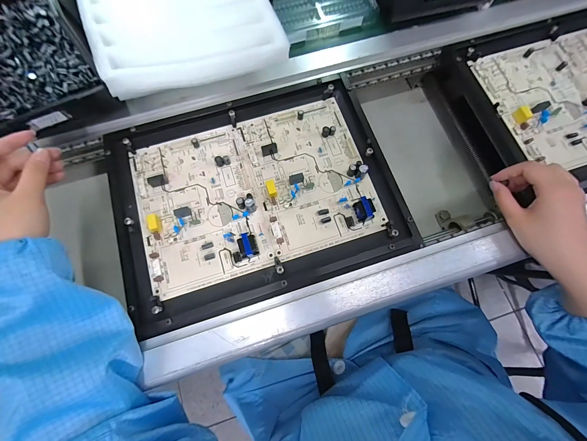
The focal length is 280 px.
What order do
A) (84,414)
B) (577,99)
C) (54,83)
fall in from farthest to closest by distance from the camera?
(577,99) → (54,83) → (84,414)

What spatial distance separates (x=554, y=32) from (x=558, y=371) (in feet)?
1.553

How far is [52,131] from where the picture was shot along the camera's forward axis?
33.1cm

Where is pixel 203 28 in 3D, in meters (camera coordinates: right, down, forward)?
(-0.108, -0.230, 0.340)

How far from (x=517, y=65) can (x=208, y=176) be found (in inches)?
18.75

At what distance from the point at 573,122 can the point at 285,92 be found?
15.69 inches

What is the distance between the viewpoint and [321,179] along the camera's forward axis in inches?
14.43

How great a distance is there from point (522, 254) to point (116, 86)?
0.487m

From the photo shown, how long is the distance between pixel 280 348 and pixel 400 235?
0.956 feet

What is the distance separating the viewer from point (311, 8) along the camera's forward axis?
422 mm

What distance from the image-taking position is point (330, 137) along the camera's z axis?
38.4cm

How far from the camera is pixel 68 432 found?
0.776 feet

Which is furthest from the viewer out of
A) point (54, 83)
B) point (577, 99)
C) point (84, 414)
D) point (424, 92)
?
point (424, 92)

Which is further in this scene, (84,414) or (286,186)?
(286,186)

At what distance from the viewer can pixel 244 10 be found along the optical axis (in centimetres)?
34.1

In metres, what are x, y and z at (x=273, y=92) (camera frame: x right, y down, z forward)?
(-0.028, -0.180, 0.399)

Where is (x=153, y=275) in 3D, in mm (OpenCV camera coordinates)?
(-161, 63, 327)

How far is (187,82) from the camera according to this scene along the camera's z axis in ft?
1.077

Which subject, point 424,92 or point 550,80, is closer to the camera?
point 550,80

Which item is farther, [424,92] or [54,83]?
[424,92]

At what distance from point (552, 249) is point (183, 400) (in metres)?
1.064

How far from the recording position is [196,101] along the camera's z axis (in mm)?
387

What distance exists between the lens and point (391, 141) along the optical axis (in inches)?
19.94
